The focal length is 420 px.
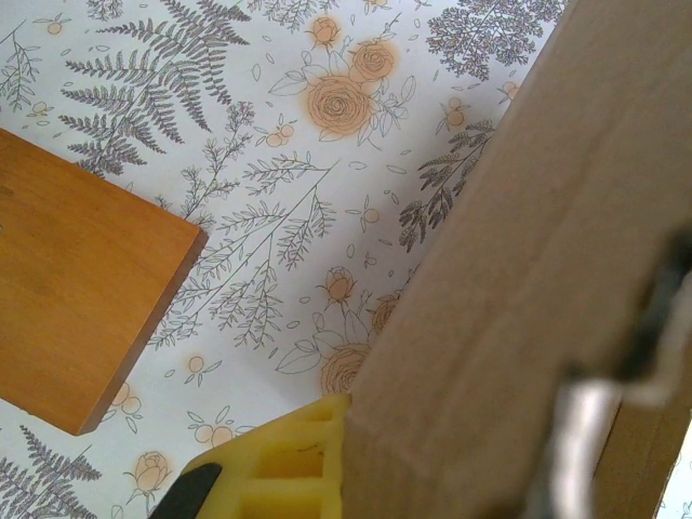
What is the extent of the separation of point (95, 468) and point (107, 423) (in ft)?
0.074

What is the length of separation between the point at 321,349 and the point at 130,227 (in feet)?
0.409

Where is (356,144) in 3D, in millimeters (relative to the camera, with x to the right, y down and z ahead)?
(4, -74, 268)

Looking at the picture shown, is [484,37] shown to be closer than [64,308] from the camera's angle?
No

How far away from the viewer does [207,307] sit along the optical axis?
240 mm

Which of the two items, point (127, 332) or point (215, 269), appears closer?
point (127, 332)

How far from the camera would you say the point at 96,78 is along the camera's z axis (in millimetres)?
264

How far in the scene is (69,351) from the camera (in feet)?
0.695

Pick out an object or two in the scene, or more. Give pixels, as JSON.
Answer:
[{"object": "cardboard panel", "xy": [519, 271]}]

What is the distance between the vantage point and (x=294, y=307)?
244 mm

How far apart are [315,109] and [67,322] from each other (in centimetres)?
18.7

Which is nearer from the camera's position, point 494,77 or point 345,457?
point 345,457

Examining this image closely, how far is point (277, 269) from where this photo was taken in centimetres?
24.8

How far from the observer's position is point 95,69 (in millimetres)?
265

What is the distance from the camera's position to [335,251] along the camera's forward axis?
253mm

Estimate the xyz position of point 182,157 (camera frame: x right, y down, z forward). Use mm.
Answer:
(-103, -63, 257)

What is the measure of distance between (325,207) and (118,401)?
0.158 metres

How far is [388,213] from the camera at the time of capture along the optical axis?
260mm
